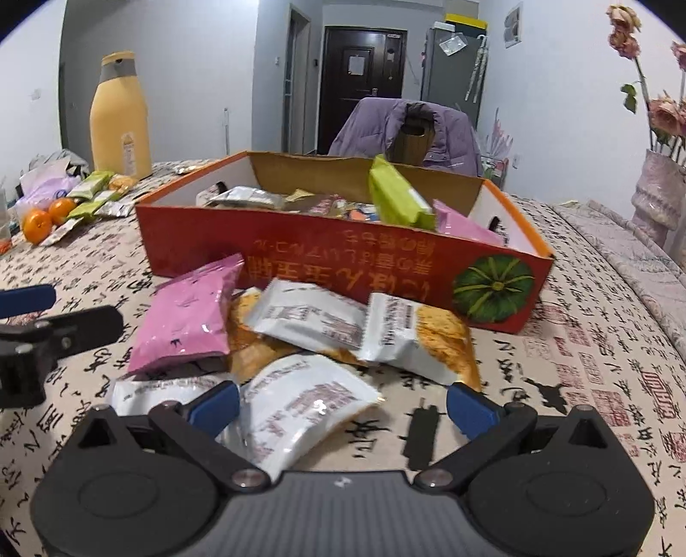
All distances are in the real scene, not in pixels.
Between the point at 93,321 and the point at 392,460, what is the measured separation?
0.517ft

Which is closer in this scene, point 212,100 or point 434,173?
point 434,173

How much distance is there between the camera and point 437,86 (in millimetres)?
2308

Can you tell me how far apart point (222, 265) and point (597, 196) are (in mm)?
1178

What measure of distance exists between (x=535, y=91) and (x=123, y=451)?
6.579 ft

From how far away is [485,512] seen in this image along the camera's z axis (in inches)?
1.71

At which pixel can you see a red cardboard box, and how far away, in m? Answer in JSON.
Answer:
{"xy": [300, 253], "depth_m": 0.213}

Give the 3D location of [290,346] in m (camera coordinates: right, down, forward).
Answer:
(-0.031, 0.022, 0.186)

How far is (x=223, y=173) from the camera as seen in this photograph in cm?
33.5

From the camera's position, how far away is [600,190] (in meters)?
0.771

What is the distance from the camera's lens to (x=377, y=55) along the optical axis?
11.255ft

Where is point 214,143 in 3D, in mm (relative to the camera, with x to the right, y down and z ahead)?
(-1186, -1522, 2457)

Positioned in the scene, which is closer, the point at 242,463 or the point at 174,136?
the point at 242,463

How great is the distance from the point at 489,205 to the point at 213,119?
2878 mm

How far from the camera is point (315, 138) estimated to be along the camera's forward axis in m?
4.294

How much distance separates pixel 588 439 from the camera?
0.065 metres

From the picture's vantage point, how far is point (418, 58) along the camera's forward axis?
3370 mm

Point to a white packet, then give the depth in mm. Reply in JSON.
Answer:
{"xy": [296, 407], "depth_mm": 147}

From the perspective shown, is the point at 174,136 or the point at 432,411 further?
the point at 174,136
